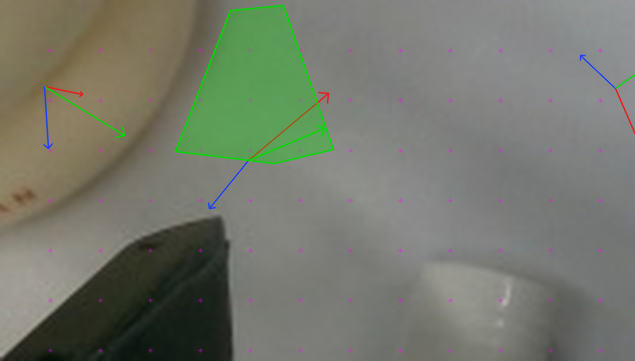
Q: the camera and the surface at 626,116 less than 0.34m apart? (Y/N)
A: Y.
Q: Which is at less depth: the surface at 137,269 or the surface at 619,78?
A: The surface at 137,269.
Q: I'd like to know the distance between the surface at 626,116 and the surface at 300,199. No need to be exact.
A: 0.07m.
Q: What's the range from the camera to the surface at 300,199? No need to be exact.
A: 0.15m.
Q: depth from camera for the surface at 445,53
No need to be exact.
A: 0.16m.
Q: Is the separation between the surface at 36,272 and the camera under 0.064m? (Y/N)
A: N.
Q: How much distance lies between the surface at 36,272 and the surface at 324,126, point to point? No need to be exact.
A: 0.06m.
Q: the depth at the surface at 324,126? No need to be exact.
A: 0.16m.
